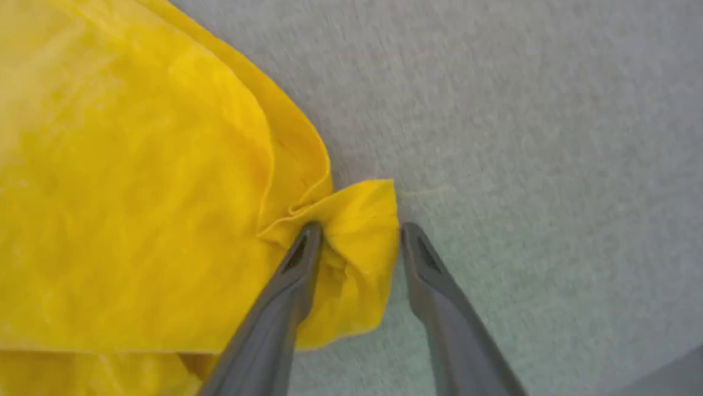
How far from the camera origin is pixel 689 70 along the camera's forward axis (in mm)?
98

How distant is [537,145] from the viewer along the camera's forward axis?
0.325ft

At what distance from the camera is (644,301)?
0.315 feet

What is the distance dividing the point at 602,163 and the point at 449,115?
0.183 ft

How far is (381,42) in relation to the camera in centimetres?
10.4

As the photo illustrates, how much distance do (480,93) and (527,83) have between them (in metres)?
0.017

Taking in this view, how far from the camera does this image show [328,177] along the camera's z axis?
0.333 feet

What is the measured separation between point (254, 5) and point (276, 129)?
4.8 cm

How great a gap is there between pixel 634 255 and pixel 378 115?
0.329 ft

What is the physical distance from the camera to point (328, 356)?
107 millimetres

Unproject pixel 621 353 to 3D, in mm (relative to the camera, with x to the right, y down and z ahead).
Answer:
(94, 54, 97)

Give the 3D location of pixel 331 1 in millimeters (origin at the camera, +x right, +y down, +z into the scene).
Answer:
(-7, -72, 107)

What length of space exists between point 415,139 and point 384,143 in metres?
0.011

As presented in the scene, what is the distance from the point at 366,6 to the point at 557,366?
143mm

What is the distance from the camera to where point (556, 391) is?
98 mm

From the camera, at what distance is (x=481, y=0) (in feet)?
0.341

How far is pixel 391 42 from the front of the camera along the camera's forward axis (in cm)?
10.4

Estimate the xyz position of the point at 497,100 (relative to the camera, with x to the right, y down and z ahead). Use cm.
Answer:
(5.1, -3.4, 10.1)
